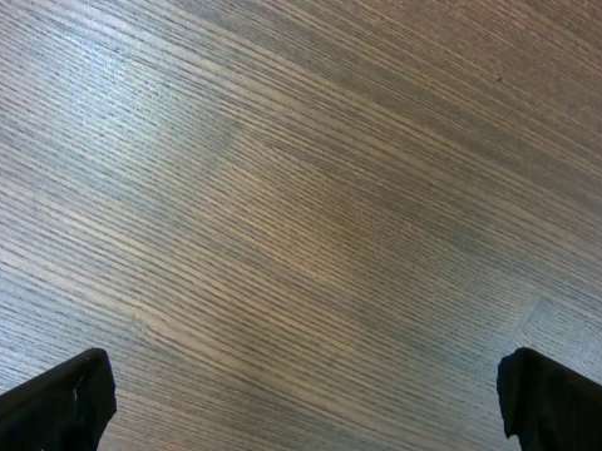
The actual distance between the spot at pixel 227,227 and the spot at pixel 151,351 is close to 6.4 centimeters.
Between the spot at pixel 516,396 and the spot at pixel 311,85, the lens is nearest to the spot at pixel 516,396.
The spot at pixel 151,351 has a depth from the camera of 17.9 centimeters.
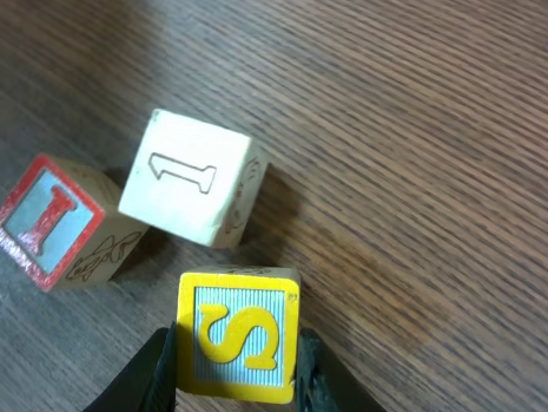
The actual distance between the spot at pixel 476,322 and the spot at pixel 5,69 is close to 19.1 centimeters.
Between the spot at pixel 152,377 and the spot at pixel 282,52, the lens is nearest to the spot at pixel 152,377.
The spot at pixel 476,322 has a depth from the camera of 11.3 centimeters.
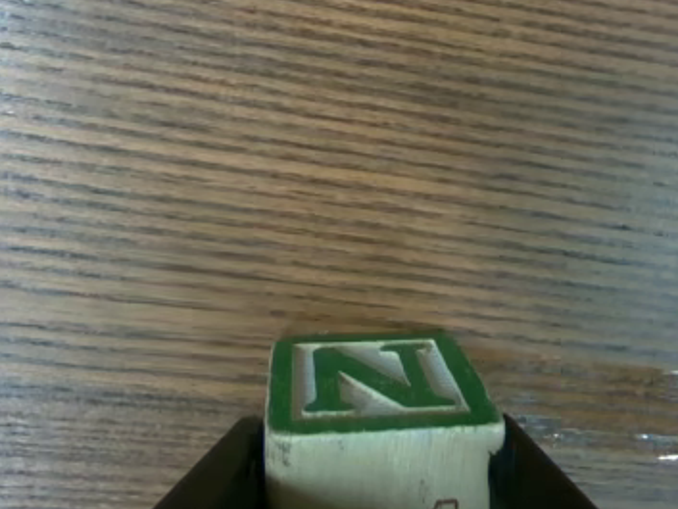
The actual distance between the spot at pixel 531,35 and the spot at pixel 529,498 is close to 6.6 centimeters.
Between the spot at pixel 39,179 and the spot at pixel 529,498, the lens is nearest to the spot at pixel 529,498.
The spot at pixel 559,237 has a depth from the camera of 10.2 centimeters.
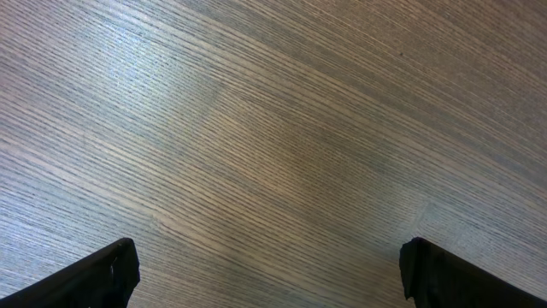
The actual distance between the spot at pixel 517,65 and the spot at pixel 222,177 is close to 21.8 centimeters.
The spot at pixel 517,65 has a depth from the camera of 19.2 centimeters.
